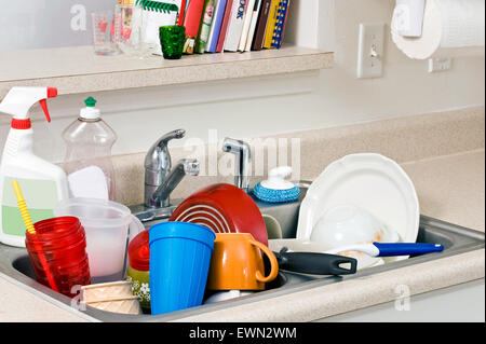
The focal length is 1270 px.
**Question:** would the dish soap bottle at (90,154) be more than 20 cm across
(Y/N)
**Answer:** N

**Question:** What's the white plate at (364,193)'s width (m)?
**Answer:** roughly 0.25 m

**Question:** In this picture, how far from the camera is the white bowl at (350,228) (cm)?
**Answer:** 268 cm.

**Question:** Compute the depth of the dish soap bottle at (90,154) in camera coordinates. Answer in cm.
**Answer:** I'd estimate 272 cm.

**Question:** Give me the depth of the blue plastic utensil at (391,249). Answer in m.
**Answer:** About 2.53 m from the camera.

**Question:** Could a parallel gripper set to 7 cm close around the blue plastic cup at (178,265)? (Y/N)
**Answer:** N

